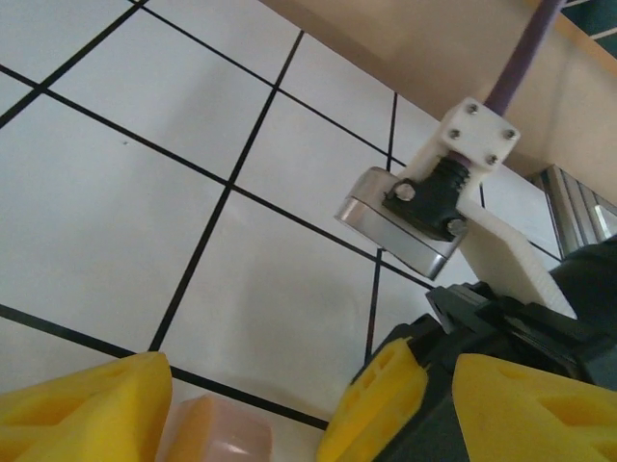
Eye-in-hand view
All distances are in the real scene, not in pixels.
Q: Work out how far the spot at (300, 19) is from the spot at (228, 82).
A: Just about 17.6 centimeters.
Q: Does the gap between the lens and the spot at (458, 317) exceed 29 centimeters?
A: no
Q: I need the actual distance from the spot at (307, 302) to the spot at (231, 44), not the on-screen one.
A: ~19.2 centimeters
